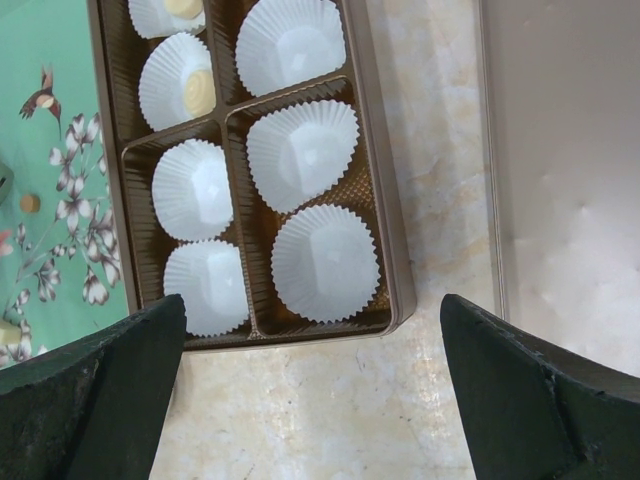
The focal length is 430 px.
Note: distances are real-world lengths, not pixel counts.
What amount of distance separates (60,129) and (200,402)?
0.956 ft

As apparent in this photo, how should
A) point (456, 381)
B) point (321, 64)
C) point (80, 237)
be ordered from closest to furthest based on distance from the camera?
1. point (456, 381)
2. point (321, 64)
3. point (80, 237)

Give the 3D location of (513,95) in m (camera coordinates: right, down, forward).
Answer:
(0.122, -0.091, 0.271)

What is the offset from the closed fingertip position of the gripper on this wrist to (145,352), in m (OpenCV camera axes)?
(-0.043, 0.008, -0.036)

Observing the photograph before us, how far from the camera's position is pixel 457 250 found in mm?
286

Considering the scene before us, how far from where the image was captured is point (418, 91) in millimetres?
294

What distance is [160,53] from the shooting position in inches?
13.63

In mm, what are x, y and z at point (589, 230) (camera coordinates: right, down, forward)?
(162, -6, 256)

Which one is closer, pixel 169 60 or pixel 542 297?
pixel 542 297

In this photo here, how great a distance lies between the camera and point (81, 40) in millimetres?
408

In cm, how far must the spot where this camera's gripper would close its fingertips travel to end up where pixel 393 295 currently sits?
10.9

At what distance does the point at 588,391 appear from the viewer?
0.230ft

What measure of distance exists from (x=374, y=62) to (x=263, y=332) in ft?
0.65

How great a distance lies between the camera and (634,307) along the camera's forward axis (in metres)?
0.25

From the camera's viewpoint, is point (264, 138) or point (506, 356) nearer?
point (506, 356)

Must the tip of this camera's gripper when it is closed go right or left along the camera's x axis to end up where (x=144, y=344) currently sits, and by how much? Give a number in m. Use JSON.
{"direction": "left", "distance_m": 0.043}

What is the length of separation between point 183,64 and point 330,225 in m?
0.18

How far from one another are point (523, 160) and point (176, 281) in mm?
265

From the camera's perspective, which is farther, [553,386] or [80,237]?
[80,237]

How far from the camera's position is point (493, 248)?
0.908 feet

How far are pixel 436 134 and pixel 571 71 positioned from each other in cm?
8.6

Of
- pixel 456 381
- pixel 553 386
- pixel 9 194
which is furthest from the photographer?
pixel 9 194

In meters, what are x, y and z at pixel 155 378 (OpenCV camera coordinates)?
(-0.046, 0.038, 0.120)

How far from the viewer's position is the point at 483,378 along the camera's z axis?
0.359ft

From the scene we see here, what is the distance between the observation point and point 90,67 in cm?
40.4

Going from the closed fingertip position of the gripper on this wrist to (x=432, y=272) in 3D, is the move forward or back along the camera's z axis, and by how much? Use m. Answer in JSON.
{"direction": "forward", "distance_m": 0.143}

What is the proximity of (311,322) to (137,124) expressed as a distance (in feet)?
0.69
